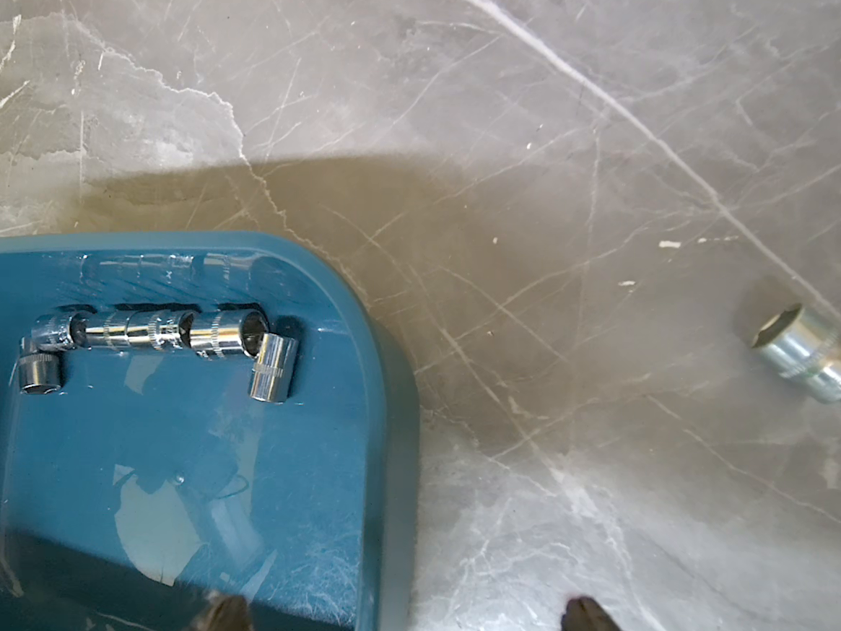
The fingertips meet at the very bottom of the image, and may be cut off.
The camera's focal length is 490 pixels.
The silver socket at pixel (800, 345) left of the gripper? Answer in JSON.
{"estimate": false}
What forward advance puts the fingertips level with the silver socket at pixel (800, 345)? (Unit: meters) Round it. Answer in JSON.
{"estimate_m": 0.06}
